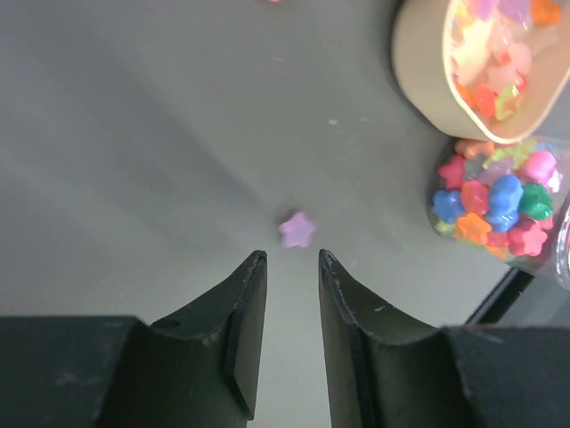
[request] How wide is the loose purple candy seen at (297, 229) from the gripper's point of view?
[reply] 2.1 centimeters.
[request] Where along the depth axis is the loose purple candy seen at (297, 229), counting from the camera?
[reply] 19.8 centimeters.
